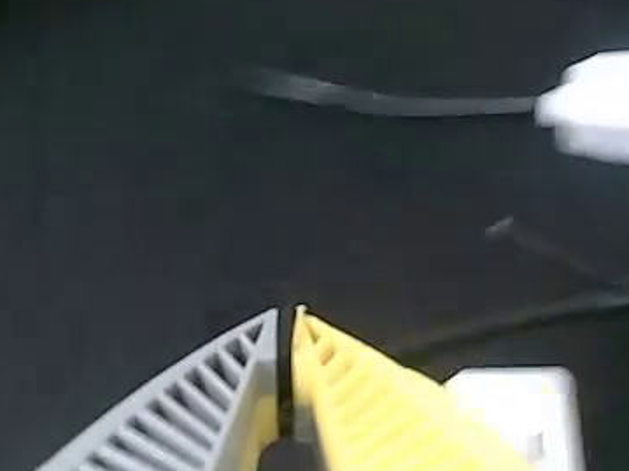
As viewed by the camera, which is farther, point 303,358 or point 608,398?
point 608,398

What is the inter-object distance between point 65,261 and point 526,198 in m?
0.16

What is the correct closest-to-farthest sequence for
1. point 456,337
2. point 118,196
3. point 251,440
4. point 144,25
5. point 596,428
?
point 251,440 → point 596,428 → point 456,337 → point 118,196 → point 144,25

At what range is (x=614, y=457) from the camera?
0.21m

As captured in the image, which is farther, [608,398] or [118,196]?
[118,196]

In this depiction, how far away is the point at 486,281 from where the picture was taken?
0.789 feet

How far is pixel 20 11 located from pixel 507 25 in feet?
0.74

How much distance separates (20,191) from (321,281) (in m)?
0.13

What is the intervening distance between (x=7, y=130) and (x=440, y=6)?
18.3 cm

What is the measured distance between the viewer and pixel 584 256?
23.7 cm

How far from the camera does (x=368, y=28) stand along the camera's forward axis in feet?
1.02

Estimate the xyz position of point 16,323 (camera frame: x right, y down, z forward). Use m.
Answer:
(-0.101, 0.029, 0.275)

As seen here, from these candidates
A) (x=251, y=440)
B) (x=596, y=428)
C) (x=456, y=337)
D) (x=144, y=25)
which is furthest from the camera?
(x=144, y=25)

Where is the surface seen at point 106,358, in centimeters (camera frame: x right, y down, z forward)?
(-6.6, 3.9, 25.8)

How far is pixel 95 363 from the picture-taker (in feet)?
0.85

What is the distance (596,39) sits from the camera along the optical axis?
0.918ft

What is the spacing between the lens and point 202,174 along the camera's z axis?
0.29 meters

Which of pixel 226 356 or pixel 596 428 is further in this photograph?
pixel 596 428

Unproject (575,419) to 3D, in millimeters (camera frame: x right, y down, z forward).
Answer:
(69, 48, 213)

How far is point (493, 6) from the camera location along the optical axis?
30.1 centimetres

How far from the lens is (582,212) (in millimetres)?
245

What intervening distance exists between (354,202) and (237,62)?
90 millimetres

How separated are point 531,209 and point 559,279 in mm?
26
